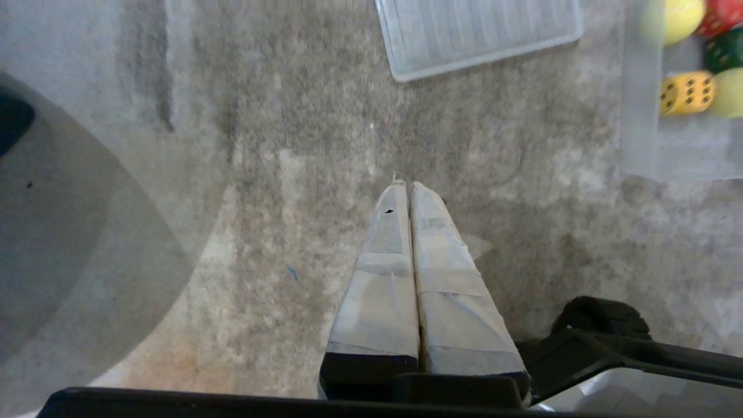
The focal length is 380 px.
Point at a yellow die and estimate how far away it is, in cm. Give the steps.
Position in the image: (686, 93)
Opposite edges: (684, 72), (689, 113)
Span in the image = √((689 - 684)² + (113 - 72)²) = 41 px
True span ≈ 5.3 cm
Distance = focal length · true span / span in the image = 380 · 5.3 / 41 = 49.1 cm
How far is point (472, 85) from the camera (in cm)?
53.7
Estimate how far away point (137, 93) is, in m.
0.54
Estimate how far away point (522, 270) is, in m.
0.57
